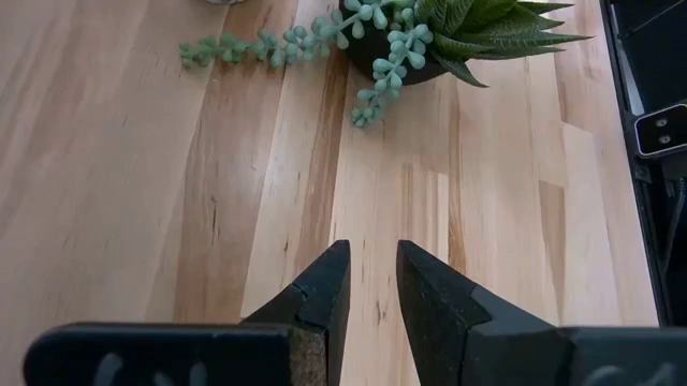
### Camera-to-spot at pixel (394,122) range?
Around 25.4 centimeters.

### Which one is farther, camera-wise: the spot at pixel (180,317) or the spot at pixel (357,301)?
The spot at pixel (357,301), by depth.

### Say which is nearer to the lens: the spot at pixel (117,278) or the spot at pixel (532,282).
The spot at pixel (117,278), I think.

### Tell me whether the spot at pixel (485,317) is closer to the camera than the spot at pixel (402,209). Answer yes or no.
yes

